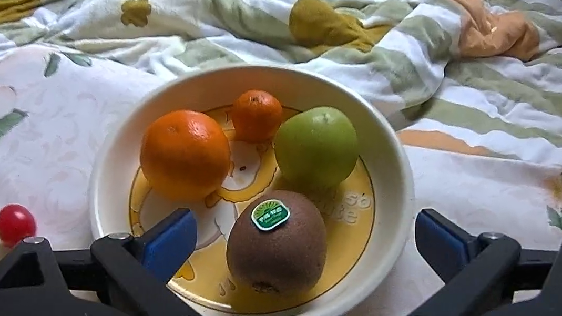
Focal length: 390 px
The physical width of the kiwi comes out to 4.9 centimeters.
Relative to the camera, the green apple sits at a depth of 22.3 centimeters.
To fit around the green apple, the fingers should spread 5.0 centimeters.
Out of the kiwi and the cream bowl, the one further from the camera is the cream bowl.
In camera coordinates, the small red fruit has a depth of 19.3 centimeters.
